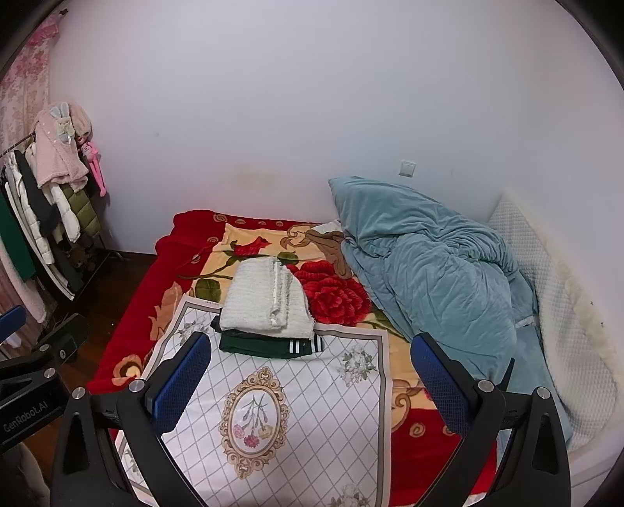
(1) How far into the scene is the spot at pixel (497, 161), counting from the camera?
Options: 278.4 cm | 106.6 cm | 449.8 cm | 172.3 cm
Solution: 106.6 cm
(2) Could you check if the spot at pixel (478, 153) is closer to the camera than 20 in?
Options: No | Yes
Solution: No
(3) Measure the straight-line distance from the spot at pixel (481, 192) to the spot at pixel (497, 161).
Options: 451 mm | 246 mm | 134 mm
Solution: 246 mm
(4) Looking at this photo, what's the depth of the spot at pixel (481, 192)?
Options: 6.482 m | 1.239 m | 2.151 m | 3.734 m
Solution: 1.239 m
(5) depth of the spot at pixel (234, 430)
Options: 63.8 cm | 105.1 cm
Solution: 63.8 cm
